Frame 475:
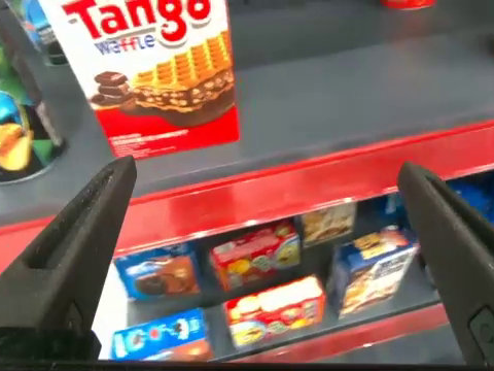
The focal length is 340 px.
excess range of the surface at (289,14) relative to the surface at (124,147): 186 mm
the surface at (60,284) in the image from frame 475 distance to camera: 74 mm
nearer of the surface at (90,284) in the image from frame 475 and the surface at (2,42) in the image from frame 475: the surface at (90,284) in the image from frame 475
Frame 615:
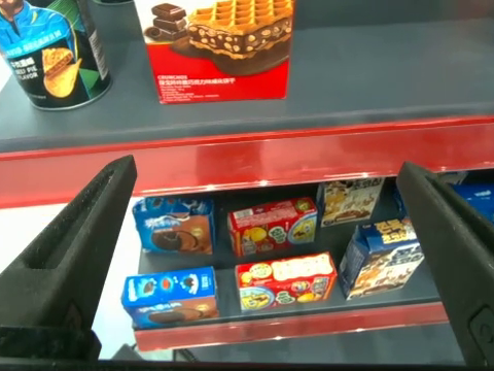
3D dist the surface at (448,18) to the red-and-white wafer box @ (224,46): 260 mm
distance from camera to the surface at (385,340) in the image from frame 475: 571 mm
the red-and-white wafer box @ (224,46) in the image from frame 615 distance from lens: 220 mm
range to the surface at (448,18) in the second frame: 342 mm
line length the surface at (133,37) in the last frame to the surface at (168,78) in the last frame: 119 mm
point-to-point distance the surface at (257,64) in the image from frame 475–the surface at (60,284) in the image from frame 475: 309 mm
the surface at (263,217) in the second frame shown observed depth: 568 mm
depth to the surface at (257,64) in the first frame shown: 342 mm
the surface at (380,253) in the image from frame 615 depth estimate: 459 mm
